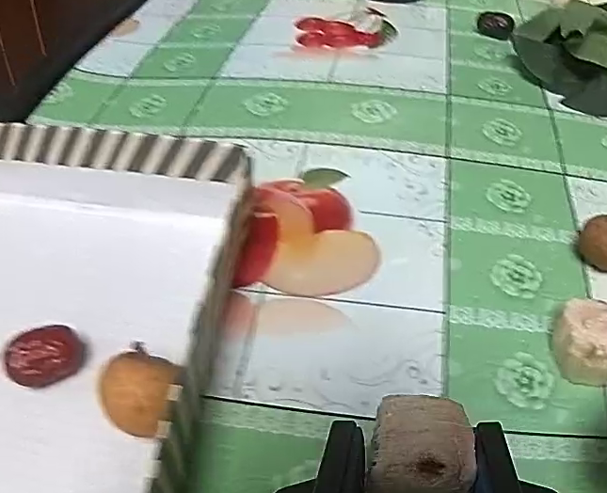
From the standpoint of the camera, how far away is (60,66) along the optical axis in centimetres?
34.5

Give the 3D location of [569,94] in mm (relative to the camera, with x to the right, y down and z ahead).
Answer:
(152, -93, 308)

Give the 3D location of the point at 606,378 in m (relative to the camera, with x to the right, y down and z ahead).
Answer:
(0.102, 0.044, 0.174)

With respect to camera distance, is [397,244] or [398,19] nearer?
[397,244]

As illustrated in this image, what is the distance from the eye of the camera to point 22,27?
1.22 meters

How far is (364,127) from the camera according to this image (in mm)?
289

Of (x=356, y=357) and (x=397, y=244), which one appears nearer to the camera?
(x=356, y=357)

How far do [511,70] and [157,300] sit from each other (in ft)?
0.85

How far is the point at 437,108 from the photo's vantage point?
11.79 inches

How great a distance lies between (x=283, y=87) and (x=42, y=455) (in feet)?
0.75

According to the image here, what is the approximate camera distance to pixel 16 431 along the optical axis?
16.9 cm

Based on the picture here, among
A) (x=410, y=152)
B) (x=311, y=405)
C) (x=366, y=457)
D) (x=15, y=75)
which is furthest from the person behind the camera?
(x=15, y=75)

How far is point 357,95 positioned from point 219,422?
0.651ft

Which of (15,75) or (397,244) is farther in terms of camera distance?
(15,75)

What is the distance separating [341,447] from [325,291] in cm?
11.1

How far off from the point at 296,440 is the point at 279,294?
6.0 cm

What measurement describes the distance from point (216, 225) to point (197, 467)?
0.10 metres

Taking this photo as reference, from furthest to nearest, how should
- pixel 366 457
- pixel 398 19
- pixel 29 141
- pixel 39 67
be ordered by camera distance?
pixel 398 19 > pixel 39 67 > pixel 29 141 > pixel 366 457

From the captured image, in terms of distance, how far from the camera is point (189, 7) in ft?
1.38

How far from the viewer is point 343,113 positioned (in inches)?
11.71

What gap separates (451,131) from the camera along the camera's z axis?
0.28 m

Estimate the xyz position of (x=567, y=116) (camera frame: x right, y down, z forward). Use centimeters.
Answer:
(14.6, -7.7, 29.8)

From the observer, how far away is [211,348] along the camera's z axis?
187 mm
